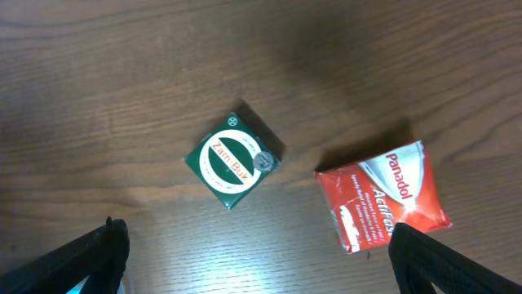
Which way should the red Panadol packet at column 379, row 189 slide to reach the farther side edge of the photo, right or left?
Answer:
Left
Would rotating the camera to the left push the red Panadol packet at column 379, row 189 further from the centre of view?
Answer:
Yes
